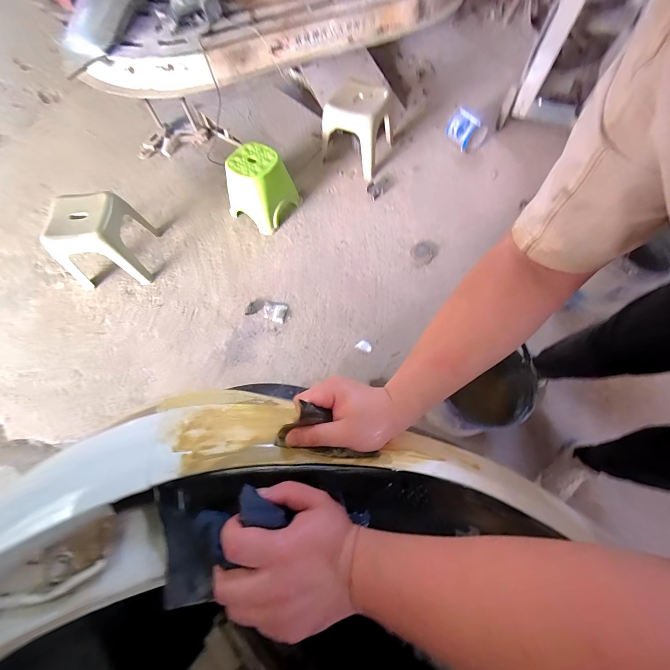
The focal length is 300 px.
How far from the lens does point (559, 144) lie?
1595 millimetres

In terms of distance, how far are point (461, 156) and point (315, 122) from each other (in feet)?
2.982

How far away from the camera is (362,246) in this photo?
152.8 centimetres

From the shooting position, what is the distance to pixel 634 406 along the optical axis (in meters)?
1.107

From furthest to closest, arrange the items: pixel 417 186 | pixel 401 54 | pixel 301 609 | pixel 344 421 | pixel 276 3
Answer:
pixel 401 54
pixel 417 186
pixel 276 3
pixel 344 421
pixel 301 609

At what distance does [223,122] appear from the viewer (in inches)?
66.36

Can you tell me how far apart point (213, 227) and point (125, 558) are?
1.624 meters

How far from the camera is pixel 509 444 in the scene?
1105 millimetres

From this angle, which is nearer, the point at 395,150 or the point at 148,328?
the point at 148,328

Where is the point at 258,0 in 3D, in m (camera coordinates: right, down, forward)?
(-0.329, -1.449, 1.318)

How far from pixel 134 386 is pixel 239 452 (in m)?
1.229

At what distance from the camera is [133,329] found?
4.561 feet

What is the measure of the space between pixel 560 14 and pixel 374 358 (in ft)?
6.024

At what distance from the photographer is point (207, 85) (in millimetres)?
1342

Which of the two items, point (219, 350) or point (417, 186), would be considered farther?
point (417, 186)

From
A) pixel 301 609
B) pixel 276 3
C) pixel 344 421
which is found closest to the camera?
pixel 301 609

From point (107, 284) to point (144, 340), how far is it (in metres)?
0.397

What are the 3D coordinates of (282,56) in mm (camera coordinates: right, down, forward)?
(-230, -1225, 1338)

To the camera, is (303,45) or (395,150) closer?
(303,45)

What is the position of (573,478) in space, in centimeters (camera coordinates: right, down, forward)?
(79.4, 47.7, 101.2)

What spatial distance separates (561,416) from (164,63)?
2.090m

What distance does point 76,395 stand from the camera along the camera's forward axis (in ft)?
4.204

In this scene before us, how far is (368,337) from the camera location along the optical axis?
133.9 cm
